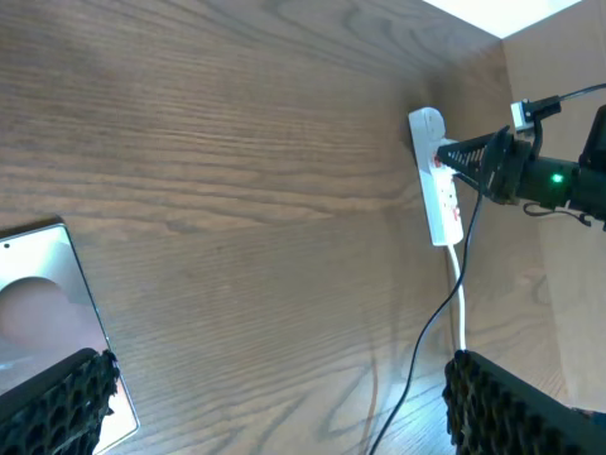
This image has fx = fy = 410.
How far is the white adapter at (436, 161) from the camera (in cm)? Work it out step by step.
Physical size ≈ 20.4 cm
Opposite edges: (426, 107), (452, 244)
Apparent size = √((452 − 426)² + (244 − 107)²) = 139 px
Depth = focal length × physical size ÷ apparent size = 410 × 20.4 ÷ 139 = 60.2 cm
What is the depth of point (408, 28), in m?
0.658
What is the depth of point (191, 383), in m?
0.345
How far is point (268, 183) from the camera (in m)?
0.428
